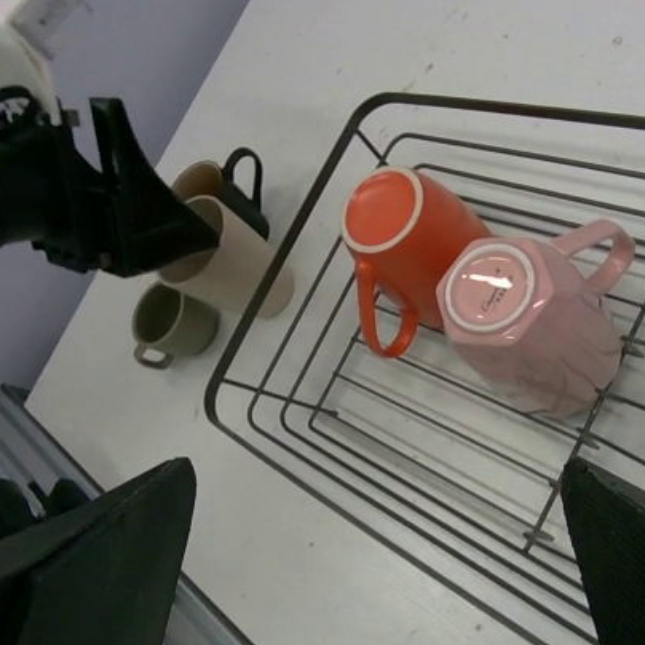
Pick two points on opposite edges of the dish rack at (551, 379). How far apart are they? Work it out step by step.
Physical size: about 36.5 cm
Edge pixels: (526, 639), (578, 110)
Size in pixels = sqrt((578 - 526)^2 + (639 - 110)^2) = 532 px
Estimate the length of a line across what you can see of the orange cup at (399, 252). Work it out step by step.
Physical size: about 9.9 cm
Edge pixels: (361, 326), (437, 182)
Size in pixels = sqrt((437 - 361)^2 + (326 - 182)^2) = 163 px
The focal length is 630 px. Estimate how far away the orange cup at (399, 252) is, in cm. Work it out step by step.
Distance from the camera = focal length * physical size / size in pixels = 630 * 9.9 / 163 = 38.3 cm
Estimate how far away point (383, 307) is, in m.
0.507
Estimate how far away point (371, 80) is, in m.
0.590
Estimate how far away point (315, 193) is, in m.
0.426
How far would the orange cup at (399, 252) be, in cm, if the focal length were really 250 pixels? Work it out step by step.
Distance from the camera = focal length * physical size / size in pixels = 250 * 9.9 / 163 = 15.2 cm
